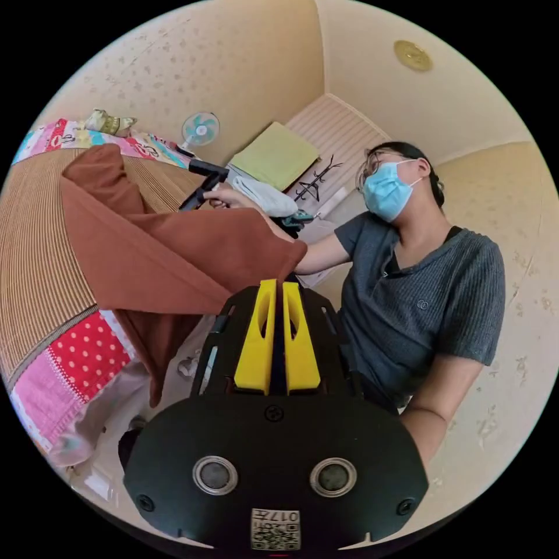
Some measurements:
Can you estimate how far the spot at pixel <177, 202> is from the spot at pixel <217, 402>?
(A) 32.9in (B) 21.1in
=> A
How do the spot at pixel <317, 371> and the spot at pixel <174, 411> compare, which is closer to the camera?
(A) the spot at pixel <317, 371> (B) the spot at pixel <174, 411>
=> B
the spot at pixel <217, 402> or the spot at pixel <346, 249> nearer to camera
(A) the spot at pixel <217, 402> (B) the spot at pixel <346, 249>
=> A
